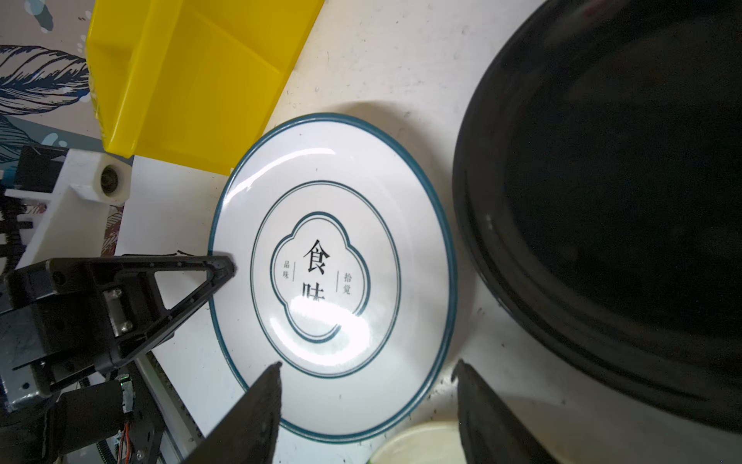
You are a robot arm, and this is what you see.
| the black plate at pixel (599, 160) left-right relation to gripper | right |
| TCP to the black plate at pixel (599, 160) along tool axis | 4.1 centimetres |
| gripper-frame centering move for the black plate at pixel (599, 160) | right: 9.0 centimetres, then up: 6.5 centimetres |
